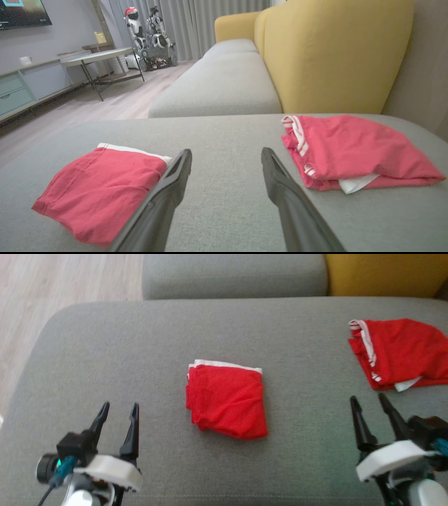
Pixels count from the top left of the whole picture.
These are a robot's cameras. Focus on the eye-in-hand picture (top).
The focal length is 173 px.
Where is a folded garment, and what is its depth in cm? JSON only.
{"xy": [101, 185], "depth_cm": 25.6}
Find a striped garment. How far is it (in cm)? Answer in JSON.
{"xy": [350, 150], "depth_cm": 28.0}
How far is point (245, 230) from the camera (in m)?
0.220
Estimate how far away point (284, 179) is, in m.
0.084
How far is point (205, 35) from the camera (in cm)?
337.7
